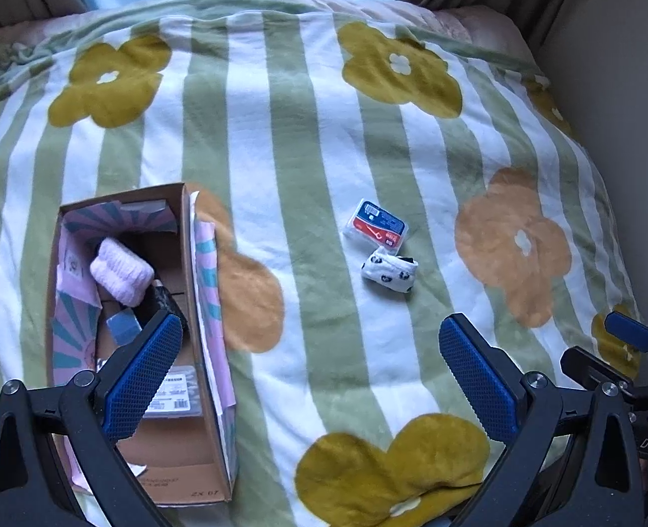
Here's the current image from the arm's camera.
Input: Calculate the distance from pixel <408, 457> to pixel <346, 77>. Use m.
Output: Around 0.611 metres, point to point.
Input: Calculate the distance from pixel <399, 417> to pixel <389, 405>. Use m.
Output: Around 0.022 metres, point to point.
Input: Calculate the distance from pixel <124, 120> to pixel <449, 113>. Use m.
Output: Around 0.585 metres, point to point.
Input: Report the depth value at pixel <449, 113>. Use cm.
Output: It's roughly 50.0 centimetres from the lens.
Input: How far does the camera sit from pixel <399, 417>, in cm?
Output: I'd estimate 35.3 centimetres.
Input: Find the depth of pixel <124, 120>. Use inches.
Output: The depth is 15.1 inches.
